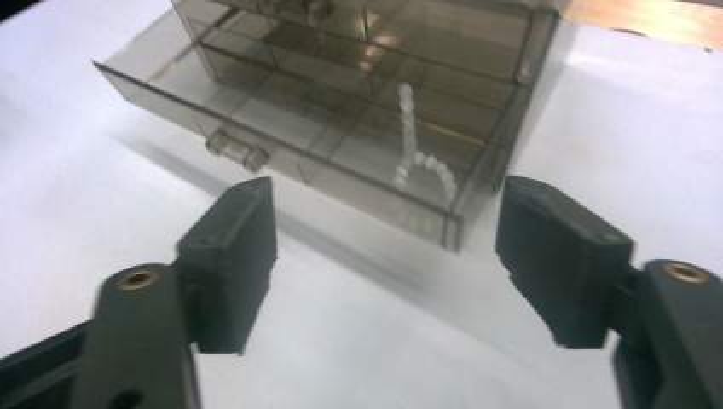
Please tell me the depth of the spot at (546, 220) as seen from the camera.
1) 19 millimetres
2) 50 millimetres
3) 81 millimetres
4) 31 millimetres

3

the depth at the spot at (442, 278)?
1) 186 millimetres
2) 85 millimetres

1

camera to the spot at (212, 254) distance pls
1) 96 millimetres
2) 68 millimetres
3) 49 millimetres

2

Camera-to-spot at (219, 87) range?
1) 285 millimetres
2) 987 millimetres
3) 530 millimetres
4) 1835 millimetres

1

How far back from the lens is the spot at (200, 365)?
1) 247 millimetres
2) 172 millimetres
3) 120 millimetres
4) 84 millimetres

2

